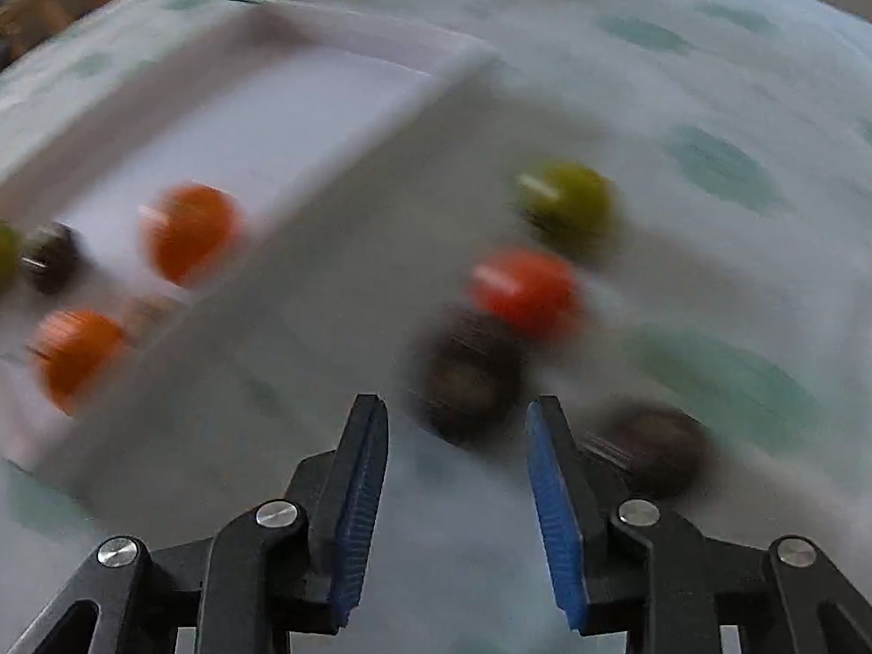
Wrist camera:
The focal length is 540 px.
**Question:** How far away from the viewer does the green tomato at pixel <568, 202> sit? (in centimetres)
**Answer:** 18.6 cm

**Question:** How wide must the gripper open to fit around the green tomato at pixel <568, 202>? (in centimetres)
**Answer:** 3.3 cm

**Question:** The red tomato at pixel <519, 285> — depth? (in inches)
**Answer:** 6.6 in

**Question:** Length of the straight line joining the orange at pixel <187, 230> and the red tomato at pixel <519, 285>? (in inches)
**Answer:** 4.8 in

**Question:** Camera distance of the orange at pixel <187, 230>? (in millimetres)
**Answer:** 184 mm

